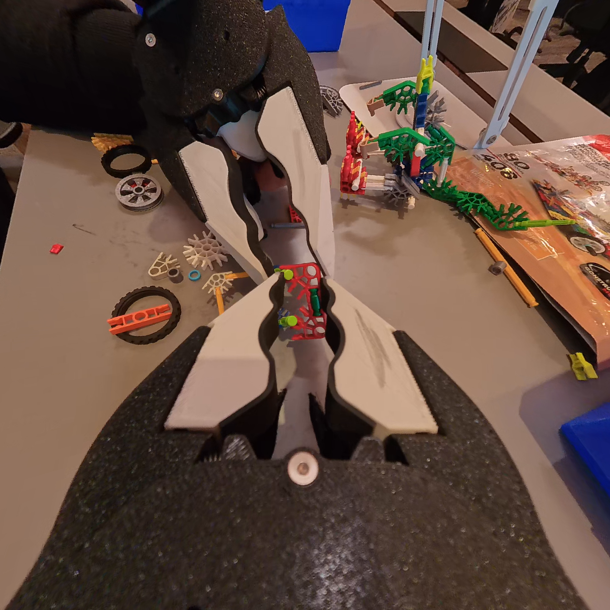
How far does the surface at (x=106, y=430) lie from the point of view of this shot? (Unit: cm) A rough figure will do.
Maybe 6 centimeters.

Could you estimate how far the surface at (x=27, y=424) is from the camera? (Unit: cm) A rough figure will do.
Looks like 15 centimeters.

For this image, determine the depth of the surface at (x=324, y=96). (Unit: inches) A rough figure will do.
The surface at (x=324, y=96) sits about 13 inches away.

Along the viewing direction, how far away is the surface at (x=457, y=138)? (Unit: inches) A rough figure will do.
About 13 inches from the camera.

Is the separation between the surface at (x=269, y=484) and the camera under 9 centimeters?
yep

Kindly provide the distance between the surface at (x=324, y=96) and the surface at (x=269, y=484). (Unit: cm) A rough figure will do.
41 centimeters

